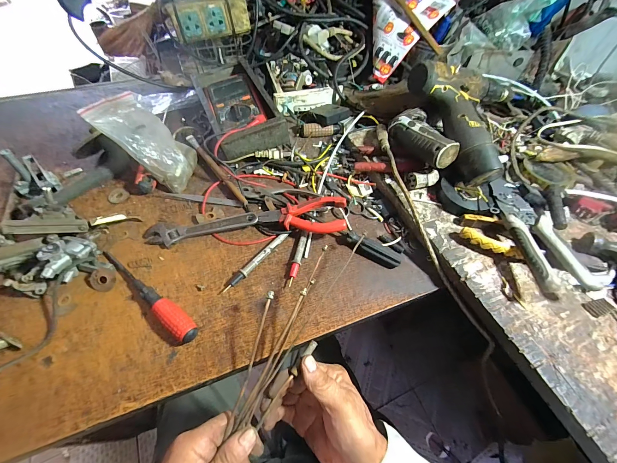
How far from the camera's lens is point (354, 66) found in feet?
1.807

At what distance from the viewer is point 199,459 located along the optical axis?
0.779ft

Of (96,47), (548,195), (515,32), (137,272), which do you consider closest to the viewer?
(137,272)

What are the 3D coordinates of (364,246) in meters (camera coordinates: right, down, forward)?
(0.075, 0.020, 0.365)

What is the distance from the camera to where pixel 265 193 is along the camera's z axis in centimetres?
40.3

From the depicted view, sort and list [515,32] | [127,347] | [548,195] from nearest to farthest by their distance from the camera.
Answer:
[127,347] < [548,195] < [515,32]

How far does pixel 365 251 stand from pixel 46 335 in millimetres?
373

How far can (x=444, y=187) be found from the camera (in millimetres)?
380

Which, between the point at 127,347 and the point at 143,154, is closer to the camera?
the point at 127,347

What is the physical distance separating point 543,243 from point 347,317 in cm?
25.6

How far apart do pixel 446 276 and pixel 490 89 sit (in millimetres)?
330

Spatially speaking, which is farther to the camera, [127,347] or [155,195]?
[155,195]

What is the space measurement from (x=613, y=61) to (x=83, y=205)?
39.90 inches

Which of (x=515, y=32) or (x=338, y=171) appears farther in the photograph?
(x=515, y=32)

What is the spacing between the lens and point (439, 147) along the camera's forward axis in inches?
13.91

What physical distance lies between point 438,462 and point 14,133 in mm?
1380

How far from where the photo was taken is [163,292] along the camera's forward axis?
0.328 meters

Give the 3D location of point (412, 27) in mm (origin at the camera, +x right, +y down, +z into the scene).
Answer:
(184, -361, 488)

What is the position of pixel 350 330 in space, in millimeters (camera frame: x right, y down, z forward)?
(167, 394, 1091)

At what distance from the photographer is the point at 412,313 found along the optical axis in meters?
1.103

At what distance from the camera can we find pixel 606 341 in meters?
0.295

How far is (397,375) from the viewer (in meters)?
1.039

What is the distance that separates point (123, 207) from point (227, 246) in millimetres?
168
